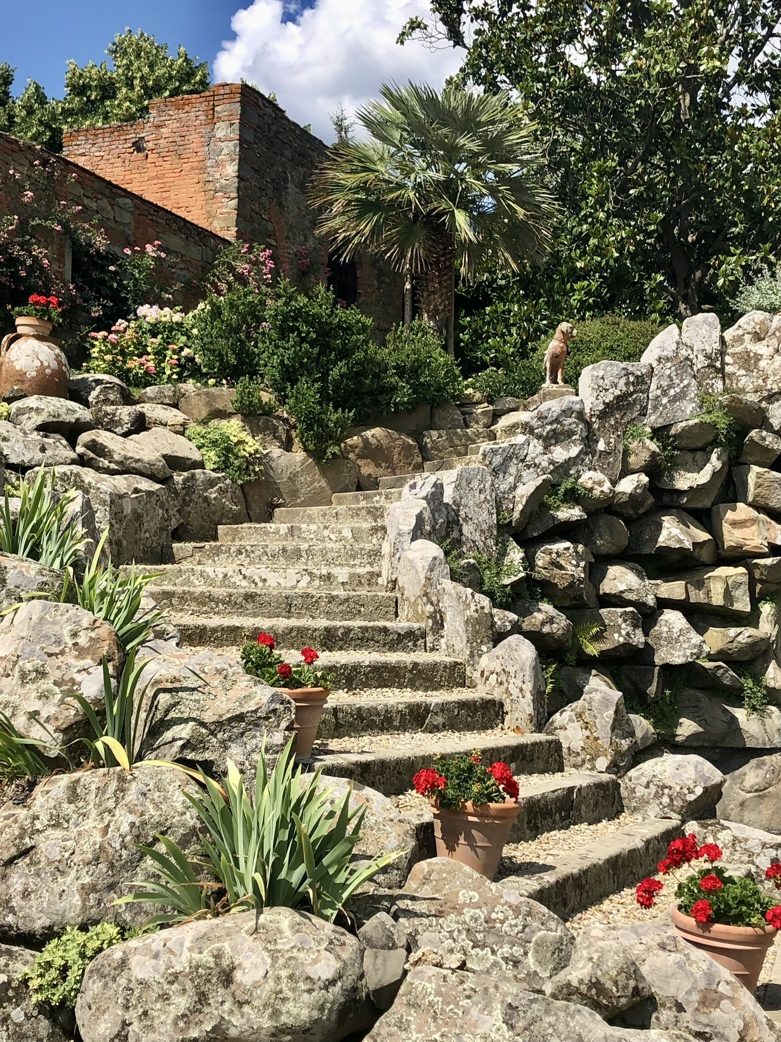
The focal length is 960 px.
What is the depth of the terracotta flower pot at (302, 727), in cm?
504.3
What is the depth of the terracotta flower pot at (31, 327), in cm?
957.8
